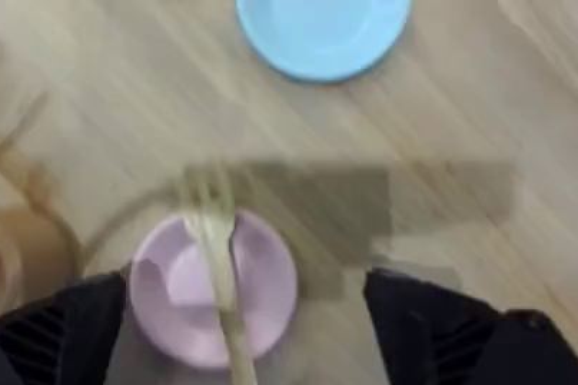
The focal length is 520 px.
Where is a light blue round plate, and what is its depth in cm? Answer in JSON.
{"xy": [322, 40], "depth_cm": 24.4}
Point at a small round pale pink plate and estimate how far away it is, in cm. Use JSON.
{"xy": [172, 299], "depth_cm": 25.5}
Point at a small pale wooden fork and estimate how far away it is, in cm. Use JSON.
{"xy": [203, 186], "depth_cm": 24.4}
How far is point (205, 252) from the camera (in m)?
0.24
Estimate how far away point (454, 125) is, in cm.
25.1
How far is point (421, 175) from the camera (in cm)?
25.3
